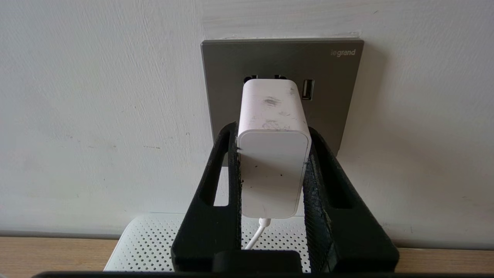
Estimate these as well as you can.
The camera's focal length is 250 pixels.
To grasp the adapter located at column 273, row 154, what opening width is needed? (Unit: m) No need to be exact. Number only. 0.03
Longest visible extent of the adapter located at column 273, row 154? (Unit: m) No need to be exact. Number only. 0.07
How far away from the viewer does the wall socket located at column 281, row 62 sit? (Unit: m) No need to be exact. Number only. 0.13
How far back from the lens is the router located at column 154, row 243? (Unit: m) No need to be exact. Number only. 0.20
